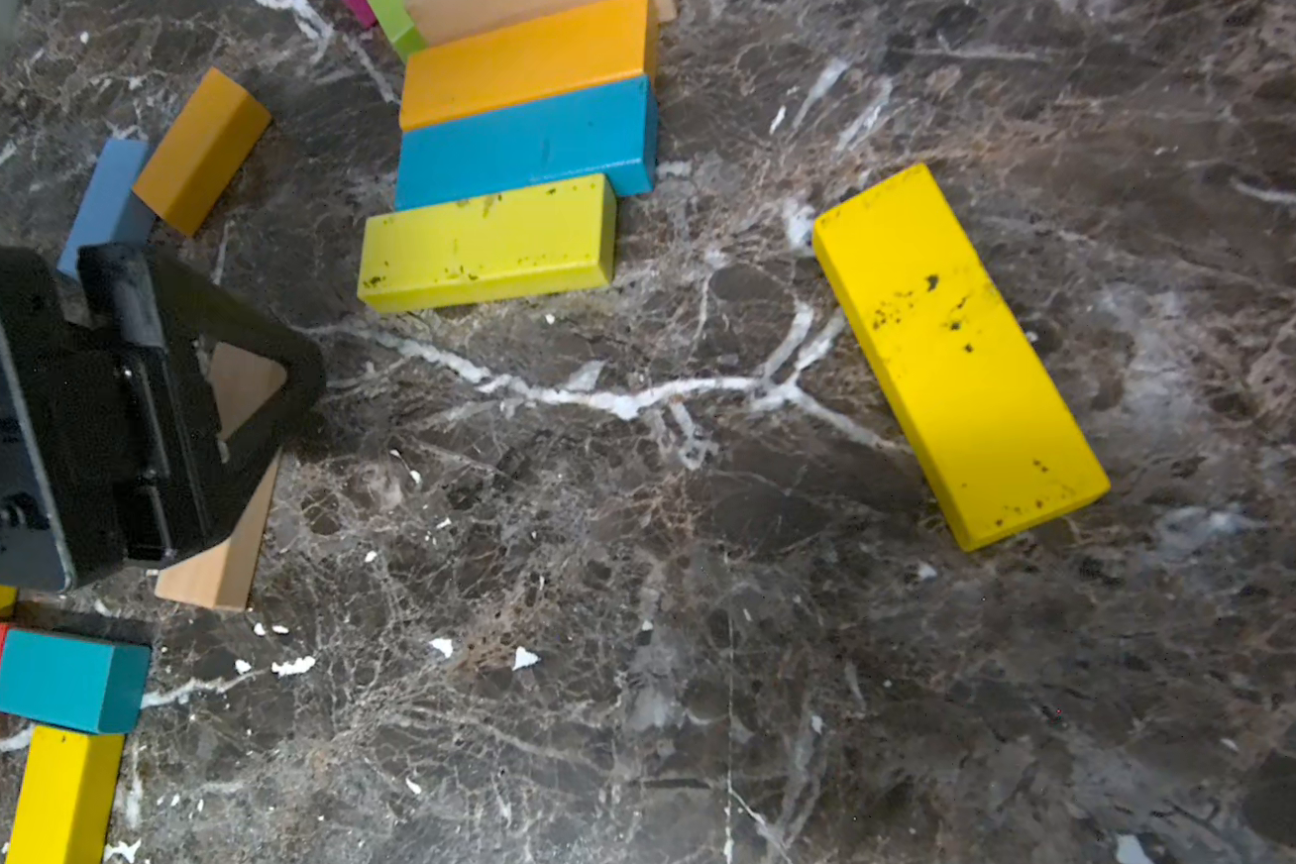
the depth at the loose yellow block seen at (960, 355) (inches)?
The camera is 6.4 in from the loose yellow block seen at (960, 355).

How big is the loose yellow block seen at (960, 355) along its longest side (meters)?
I make the loose yellow block seen at (960, 355) about 0.090 m.

